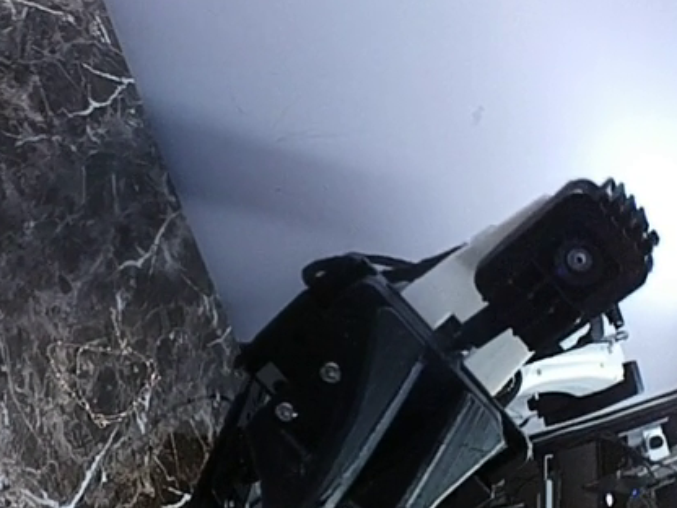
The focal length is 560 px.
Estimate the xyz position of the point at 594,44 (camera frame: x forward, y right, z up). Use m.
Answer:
(0.659, 0.346, 0.276)

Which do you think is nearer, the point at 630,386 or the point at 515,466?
the point at 515,466

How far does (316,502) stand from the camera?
0.12 m

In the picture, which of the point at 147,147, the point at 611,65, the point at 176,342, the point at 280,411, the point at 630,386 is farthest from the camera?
the point at 611,65

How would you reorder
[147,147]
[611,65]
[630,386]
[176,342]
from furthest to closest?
[611,65] > [147,147] > [176,342] > [630,386]

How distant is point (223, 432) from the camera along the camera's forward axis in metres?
0.60

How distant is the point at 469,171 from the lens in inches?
28.44

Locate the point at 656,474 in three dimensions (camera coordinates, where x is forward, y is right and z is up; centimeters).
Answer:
(73.3, 50.8, -33.2)

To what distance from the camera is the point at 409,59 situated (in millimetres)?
686

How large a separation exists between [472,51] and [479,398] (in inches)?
23.80

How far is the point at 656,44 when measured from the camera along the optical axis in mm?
648

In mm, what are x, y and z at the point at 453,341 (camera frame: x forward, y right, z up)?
(190, 40, -30)

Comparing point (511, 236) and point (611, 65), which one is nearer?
point (511, 236)

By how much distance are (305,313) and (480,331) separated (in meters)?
0.06

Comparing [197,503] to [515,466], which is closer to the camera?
[515,466]

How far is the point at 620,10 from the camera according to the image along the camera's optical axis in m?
0.64

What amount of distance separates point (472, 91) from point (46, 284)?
55.4 centimetres

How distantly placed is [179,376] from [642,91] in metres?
0.69

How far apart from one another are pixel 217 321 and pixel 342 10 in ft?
1.41

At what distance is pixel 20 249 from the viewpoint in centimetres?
35.9

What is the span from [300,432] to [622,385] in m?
0.38

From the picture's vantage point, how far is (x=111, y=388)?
0.42 metres

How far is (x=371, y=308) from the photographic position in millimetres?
179
